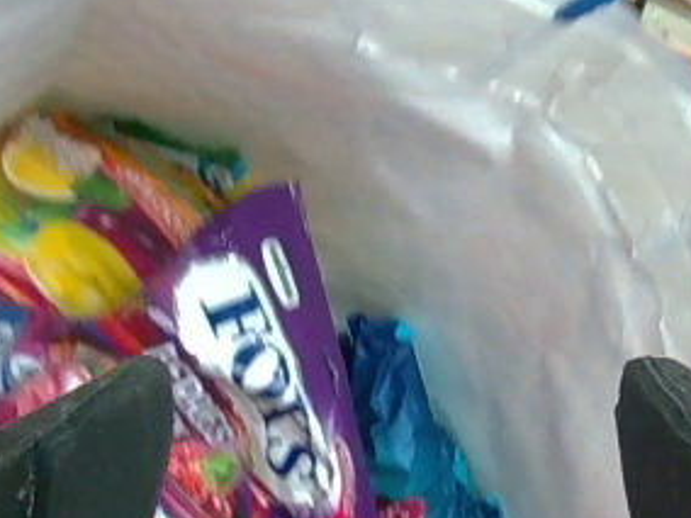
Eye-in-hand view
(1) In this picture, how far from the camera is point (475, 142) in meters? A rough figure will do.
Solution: 0.29 meters
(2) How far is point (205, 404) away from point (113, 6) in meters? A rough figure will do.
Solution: 0.13 meters
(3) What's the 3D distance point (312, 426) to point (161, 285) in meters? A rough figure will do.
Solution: 0.07 meters
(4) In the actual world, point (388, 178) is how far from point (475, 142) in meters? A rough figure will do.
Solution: 0.05 meters
